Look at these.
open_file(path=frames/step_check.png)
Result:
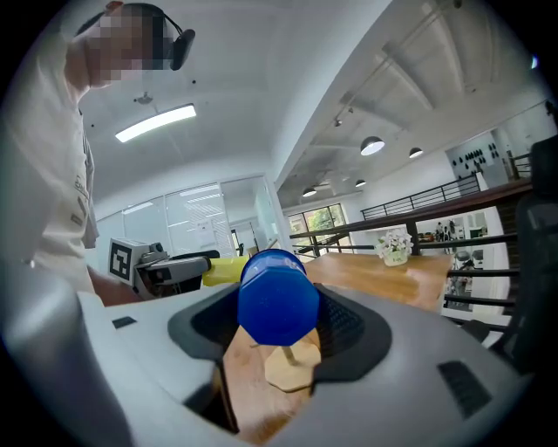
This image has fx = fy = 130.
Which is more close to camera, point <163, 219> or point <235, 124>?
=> point <163, 219>
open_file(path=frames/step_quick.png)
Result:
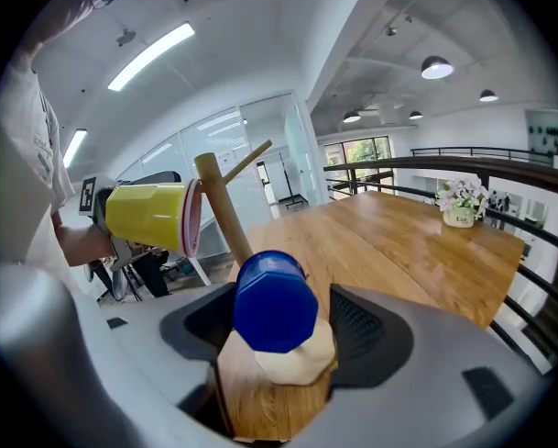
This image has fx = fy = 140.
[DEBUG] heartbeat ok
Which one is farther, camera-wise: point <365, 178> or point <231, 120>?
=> point <365, 178>
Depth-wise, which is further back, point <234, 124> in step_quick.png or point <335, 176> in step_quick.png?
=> point <335, 176> in step_quick.png
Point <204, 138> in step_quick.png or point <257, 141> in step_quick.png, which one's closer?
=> point <204, 138> in step_quick.png
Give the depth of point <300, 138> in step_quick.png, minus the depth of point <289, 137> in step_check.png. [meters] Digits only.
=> 0.39
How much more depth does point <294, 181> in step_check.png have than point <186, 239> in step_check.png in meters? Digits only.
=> 4.11
